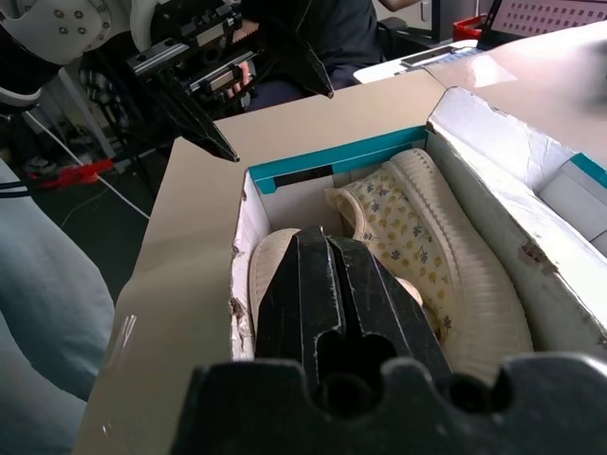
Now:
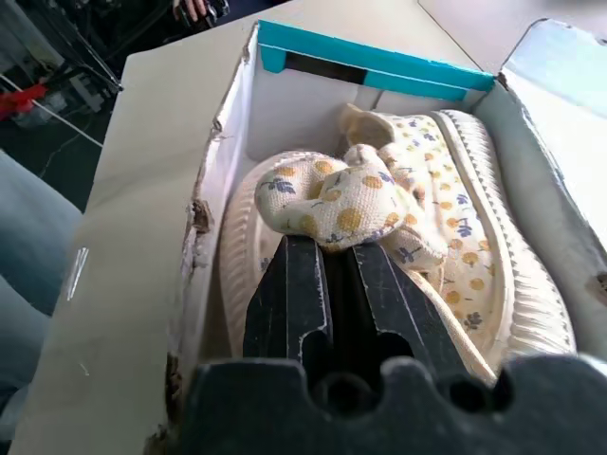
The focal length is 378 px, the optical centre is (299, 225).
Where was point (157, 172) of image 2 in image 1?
[208, 241]
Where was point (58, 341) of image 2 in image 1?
[99, 417]
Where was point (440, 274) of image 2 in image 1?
hidden
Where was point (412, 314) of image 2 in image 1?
on the gripper
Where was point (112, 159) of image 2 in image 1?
[161, 224]
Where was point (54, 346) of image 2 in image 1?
[94, 423]
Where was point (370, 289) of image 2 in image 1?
on the gripper
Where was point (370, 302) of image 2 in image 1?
on the gripper
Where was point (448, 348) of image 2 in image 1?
on the gripper
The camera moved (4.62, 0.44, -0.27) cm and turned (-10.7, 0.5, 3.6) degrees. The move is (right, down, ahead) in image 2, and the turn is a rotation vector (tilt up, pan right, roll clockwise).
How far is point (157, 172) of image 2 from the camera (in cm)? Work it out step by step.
Match in image 1: (208, 241)
Lens distortion: small
With the camera's turn undone = (208, 241) rotated by (10.7, -0.5, -3.6) degrees = (203, 176)
Shift in x = 203 − 157 = 46 px
Pixels from centre = 203 − 299 = -96 px
Depth = (focal length × move right − pixels from centre × move ahead) / shift = (378 × 4.62 − (-96) × (-0.27)) / 46 = (1746.36 − 25.92) / 46 = 1720.44 / 46 = 37.4 cm
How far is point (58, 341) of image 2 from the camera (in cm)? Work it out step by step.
Match in image 1: (99, 417)
Lens distortion: small
With the camera's turn undone = (99, 417) rotated by (10.7, -0.5, -3.6) degrees = (119, 347)
Shift in x = 119 − 58 = 61 px
Pixels from centre = 119 − 299 = -180 px
Depth = (focal length × move right − pixels from centre × move ahead) / shift = (378 × 4.62 − (-180) × (-0.27)) / 61 = (1746.36 − 48.6) / 61 = 1697.76 / 61 = 27.8 cm
